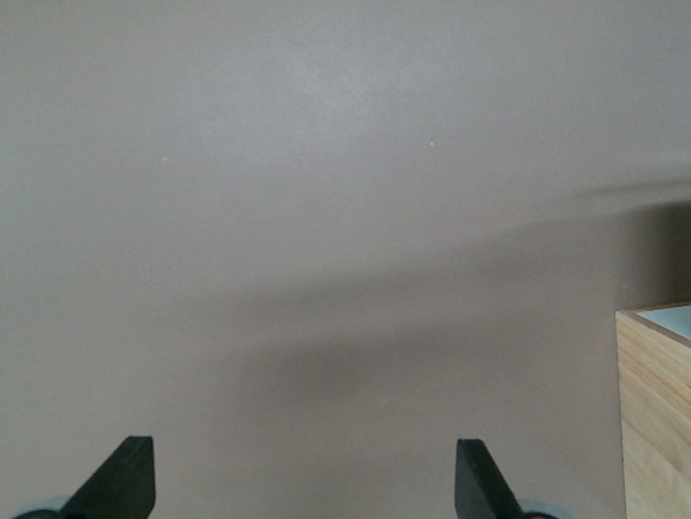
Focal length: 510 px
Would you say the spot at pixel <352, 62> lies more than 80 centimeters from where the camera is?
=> No.
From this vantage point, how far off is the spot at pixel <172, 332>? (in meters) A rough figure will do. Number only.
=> 0.54
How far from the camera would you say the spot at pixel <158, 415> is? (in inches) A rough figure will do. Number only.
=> 22
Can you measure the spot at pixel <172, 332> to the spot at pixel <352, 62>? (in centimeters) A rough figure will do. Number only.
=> 33
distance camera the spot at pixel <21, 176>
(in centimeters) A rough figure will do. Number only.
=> 51
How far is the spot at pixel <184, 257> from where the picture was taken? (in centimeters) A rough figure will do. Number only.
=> 53
